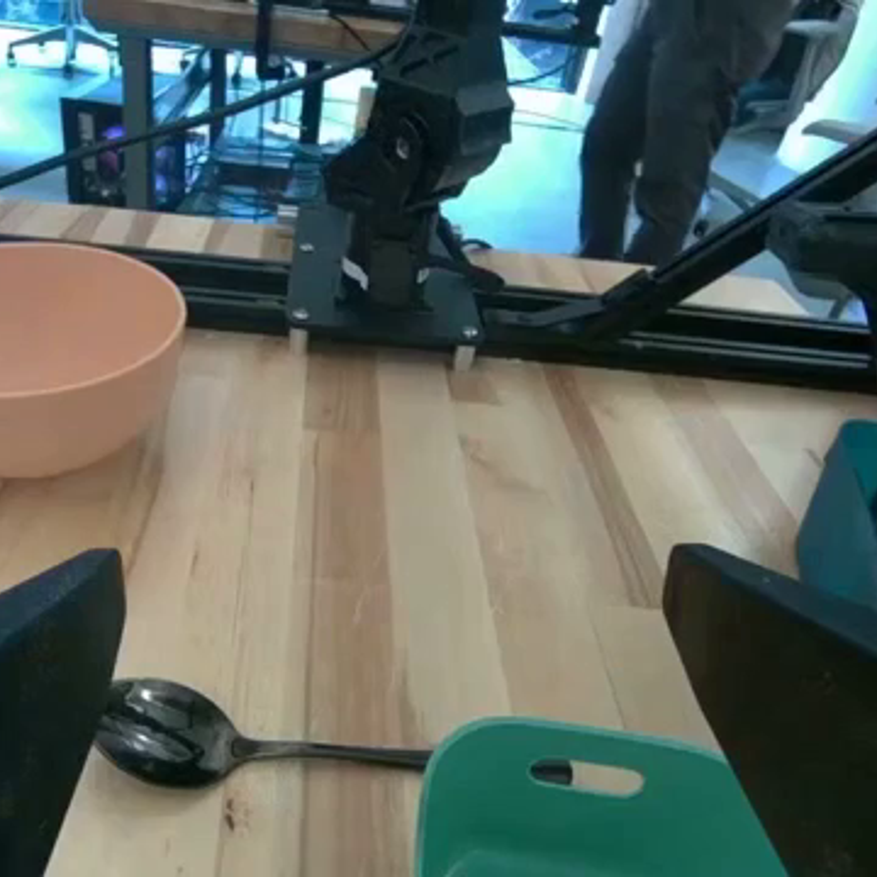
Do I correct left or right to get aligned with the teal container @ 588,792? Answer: Easy: right.
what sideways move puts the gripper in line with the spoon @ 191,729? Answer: Approximately 5.9 cm left.
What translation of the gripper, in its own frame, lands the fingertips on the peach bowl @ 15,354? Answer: Using the gripper's own axes, the move from the fingertips to the peach bowl @ 15,354 is 18.2 cm left, 4.2 cm down and 31.4 cm forward.
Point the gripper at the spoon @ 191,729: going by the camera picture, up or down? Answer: Should be down.
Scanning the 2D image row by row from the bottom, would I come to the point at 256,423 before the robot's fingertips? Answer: No.
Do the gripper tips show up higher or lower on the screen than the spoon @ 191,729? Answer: In the image, the gripper tips appear higher than the spoon @ 191,729.
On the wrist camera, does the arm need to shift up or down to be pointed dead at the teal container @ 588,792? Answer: Down, as the camera sees it.
